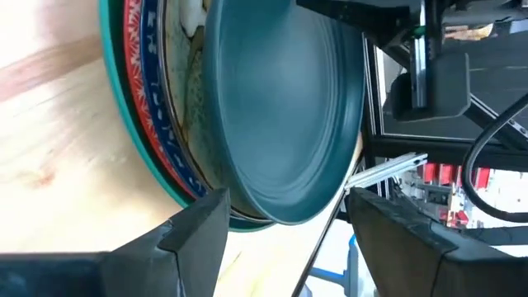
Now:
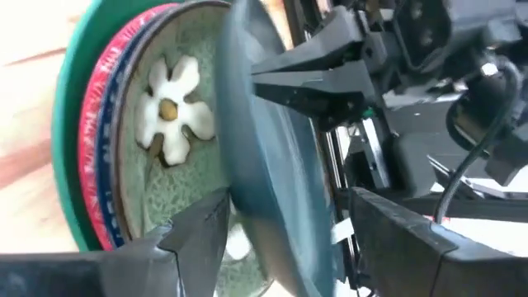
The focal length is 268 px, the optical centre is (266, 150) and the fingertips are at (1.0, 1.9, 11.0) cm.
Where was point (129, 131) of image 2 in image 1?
[173, 8]
